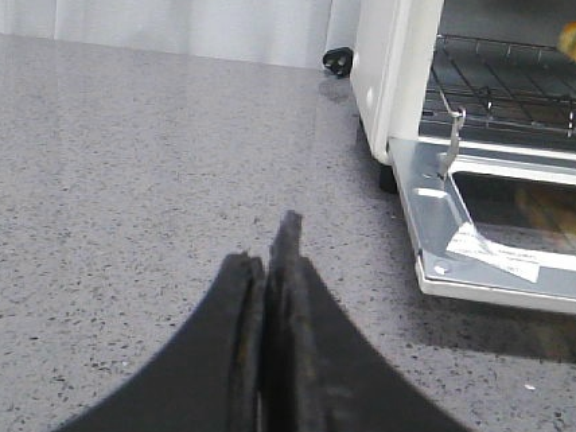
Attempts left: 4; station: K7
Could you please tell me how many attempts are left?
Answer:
There are 4 attempts left.
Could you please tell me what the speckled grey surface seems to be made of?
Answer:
It seems to be made of granite or a similar speckled stone.
What's the z-distance of the spot at pixel [46, 268] from the camera? Roughly is fine.
Answer:
31 cm.
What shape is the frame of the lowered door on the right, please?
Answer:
Roughly rectangular
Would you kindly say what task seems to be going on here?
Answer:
The gripper seems to be being used for a task with the open oven, such as loading it or closing its door.
Which has the larger depth value, the oven at pixel [401, 22] or the spot at pixel [508, 393]?
Answer:
The oven at pixel [401, 22].
